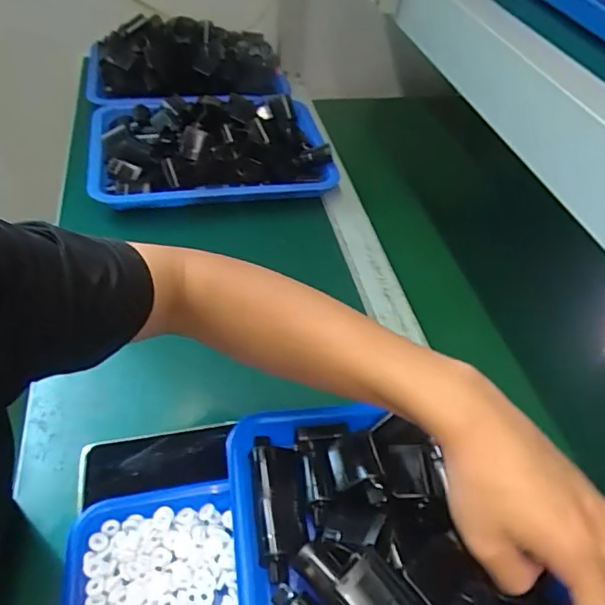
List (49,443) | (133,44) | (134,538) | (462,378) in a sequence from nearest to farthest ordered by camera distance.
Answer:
(462,378), (134,538), (49,443), (133,44)

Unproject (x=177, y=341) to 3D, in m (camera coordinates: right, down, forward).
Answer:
(-0.125, 0.039, 0.550)

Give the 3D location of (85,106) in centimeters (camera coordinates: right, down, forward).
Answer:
(-35.1, -31.6, 88.9)

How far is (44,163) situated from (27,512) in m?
0.915

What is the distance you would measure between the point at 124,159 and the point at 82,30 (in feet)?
1.311

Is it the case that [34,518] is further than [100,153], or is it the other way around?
[100,153]

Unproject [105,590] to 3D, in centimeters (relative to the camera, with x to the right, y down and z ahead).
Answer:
(-13.8, 20.2, 38.5)

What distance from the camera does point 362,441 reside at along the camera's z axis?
42.3 centimetres

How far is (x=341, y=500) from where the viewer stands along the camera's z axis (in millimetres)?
403

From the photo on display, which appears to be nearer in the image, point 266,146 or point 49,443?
point 49,443

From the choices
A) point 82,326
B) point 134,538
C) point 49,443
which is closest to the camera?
point 82,326

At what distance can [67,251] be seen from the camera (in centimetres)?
34.1

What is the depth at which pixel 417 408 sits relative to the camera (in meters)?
0.318

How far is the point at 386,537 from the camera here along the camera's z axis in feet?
1.215

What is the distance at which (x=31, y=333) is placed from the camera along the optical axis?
35.6cm

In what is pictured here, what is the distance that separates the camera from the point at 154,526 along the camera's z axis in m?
0.417

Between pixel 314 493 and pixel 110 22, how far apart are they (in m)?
0.933

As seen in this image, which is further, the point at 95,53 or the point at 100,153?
the point at 95,53

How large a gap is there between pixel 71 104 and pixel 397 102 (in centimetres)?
65.0

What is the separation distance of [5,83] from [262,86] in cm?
52.3

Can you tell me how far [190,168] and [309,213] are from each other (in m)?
0.173

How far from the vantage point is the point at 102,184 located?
0.730 m

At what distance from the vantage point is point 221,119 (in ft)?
2.592
